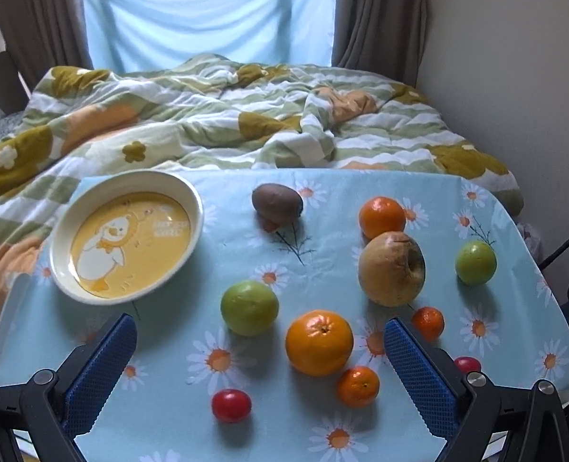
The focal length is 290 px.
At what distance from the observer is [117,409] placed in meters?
0.198

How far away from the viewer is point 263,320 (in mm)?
238

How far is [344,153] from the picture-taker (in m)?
0.772

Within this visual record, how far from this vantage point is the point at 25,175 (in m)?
0.589

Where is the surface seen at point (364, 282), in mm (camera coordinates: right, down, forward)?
(75, 48, 267)

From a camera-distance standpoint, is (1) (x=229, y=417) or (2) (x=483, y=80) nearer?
(1) (x=229, y=417)

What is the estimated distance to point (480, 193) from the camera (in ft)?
1.347

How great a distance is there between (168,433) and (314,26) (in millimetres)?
1674

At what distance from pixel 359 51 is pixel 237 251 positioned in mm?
1370

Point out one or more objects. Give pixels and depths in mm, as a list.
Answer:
- flowered quilt [225,131]: 752 mm
- small tangerine [357,386]: 208 mm
- green apple [250,307]: 234 mm
- big brownish apple [392,268]: 244 mm
- brown kiwi [277,201]: 333 mm
- yellow duck bowl [128,236]: 317 mm

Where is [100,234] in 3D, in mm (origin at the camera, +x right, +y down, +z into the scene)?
(-230, 4, 316)

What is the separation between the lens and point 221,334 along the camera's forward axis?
0.261 metres

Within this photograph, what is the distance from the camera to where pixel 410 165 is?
2.219ft

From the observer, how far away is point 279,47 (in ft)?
4.365

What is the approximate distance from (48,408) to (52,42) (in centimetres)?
159.9

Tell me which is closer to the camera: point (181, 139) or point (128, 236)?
point (128, 236)

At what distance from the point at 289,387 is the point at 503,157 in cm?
106.3

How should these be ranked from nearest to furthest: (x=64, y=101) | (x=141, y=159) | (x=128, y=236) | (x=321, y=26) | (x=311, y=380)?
(x=311, y=380)
(x=128, y=236)
(x=141, y=159)
(x=64, y=101)
(x=321, y=26)
